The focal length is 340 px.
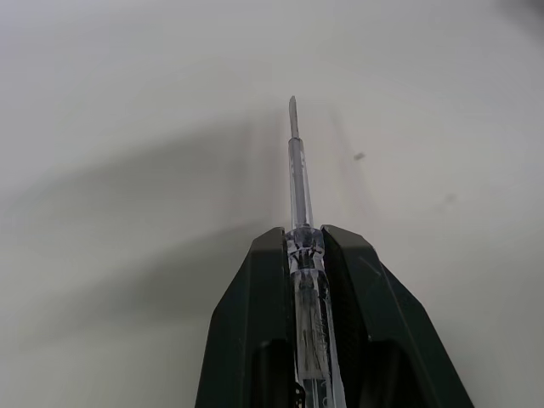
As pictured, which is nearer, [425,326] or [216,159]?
[425,326]

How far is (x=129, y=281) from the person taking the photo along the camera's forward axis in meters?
0.110

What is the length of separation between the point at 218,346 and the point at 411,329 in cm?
3.5

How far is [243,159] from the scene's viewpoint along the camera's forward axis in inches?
5.61

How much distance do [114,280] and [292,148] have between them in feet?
0.268

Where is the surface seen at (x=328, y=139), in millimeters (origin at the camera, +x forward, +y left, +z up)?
(146, -24, 29)

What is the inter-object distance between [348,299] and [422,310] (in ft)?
0.047

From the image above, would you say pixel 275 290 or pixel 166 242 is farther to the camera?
pixel 166 242

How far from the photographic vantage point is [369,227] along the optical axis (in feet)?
0.403

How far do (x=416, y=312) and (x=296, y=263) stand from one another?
0.031 metres

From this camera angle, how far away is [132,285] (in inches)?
4.30

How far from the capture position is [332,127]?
0.150 metres

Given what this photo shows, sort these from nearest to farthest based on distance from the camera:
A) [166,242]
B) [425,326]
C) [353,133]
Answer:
[425,326], [166,242], [353,133]

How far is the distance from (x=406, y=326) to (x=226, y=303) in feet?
0.114

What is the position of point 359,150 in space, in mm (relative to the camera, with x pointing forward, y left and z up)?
(142, -37, 24)

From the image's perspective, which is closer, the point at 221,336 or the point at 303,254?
the point at 221,336

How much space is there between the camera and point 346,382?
69 mm

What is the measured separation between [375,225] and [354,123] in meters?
0.052

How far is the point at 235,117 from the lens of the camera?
0.155 m

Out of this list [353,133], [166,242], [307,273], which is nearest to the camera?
[307,273]

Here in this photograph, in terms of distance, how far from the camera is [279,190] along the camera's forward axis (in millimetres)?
133

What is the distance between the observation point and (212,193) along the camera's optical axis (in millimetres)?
133

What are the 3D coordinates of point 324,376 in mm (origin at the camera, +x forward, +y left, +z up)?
(70, -11, -36)
